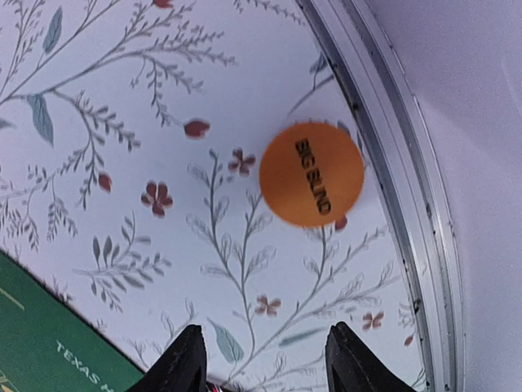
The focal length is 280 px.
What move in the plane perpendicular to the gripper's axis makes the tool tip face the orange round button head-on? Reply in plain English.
About 2.2 centimetres to the right and 4.5 centimetres up.
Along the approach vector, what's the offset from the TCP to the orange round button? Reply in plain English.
Something like 5.5 centimetres.
